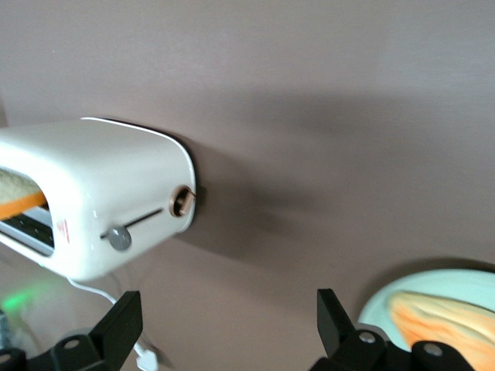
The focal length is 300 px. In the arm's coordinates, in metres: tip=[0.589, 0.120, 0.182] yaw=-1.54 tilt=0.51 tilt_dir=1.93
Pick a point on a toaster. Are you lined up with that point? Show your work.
Toaster: at (116, 174)
Going straight down, the gripper lands at: (326, 190)
Offset right in the picture ≈ -0.167 m
Offset up in the picture ≈ 0.029 m
Picture right, in the arm's axes = (cos(yaw), sin(yaw)) = (cos(-1.54), sin(-1.54)) = (0.031, -1.000)
Picture up, in the arm's axes = (-sin(yaw), cos(yaw)) = (1.000, 0.031)
Move = offset right · picture right + offset up · picture up = -0.167 · (0.031, -1.000) + 0.029 · (1.000, 0.031) = (0.024, 0.168) m
New position = tip + move = (0.589, 0.120) + (0.024, 0.168) = (0.613, 0.288) m
Distance to move = √(0.024² + 0.168²) = 0.170 m
Lined up (within 0.02 m)? 0.170 ≥ 0.02, so no
